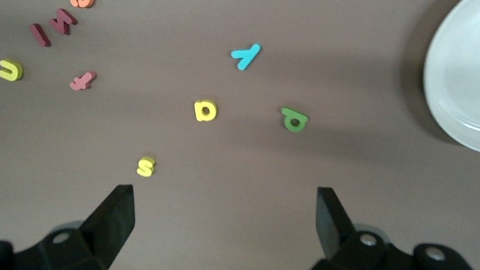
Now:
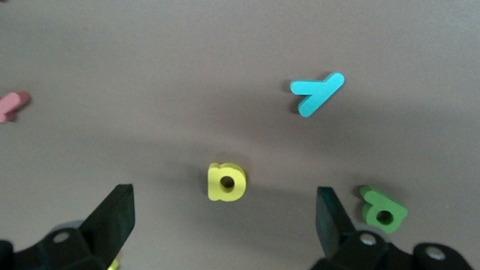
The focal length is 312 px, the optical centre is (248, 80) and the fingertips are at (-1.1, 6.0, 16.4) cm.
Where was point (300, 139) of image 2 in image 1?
[242, 83]
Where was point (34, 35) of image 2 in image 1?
[94, 40]
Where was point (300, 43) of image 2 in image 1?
[234, 29]
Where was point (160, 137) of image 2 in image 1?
[166, 88]
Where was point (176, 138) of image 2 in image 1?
[175, 88]
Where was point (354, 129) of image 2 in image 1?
[272, 74]
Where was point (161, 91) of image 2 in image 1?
[164, 63]
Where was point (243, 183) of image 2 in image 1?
[214, 110]
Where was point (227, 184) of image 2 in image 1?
[205, 111]
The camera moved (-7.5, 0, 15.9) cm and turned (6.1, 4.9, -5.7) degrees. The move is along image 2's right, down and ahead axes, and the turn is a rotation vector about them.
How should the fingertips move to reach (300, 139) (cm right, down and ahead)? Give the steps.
In image 1: (242, 83)
Lens distortion: small
Without the rotation = (242, 83) rotated by (-6.1, -4.9, 5.7) degrees = (213, 114)
Parallax in x = 213 - 300 = -87 px
Pixels from centre = 213 - 248 = -35 px
Depth = (focal length × move right - pixels from centre × move ahead) / parallax = (312 × (-7.5) - (-35) × 15.9) / (-87) = (-2340 - (-556.5)) / (-87) = -1783.5 / (-87) = 20.5 cm
Right of the camera = (x - centre x) × depth / focal length = (300 - 248) × 20.5 / 312 = 3.4 cm
Down from the camera = (y - centre y) × depth / focal length = (139 - 80) × 20.5 / 312 = 3.9 cm
From the fingertips = (right, down, depth) - fingertips = (3.4, 3.9, 20.5) - (-1.1, 6.0, 16.4) = (4.5, -2.1, 4.1) cm
Between the fingers? no
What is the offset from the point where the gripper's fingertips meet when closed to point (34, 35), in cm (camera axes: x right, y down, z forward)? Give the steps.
In image 1: (94, 40)
Lens distortion: small, but the point shifts too little to triangulate reliably
Estimated depth ≈ 20.1 cm
Right of the camera ≈ -14.0 cm
Down from the camera ≈ -2.9 cm
From the fingertips = (right, down, depth) - fingertips = (-14.0, -2.9, 20.1) - (-1.1, 6.0, 16.4) = (-12.9, -8.9, 3.7) cm
Between the fingers? no
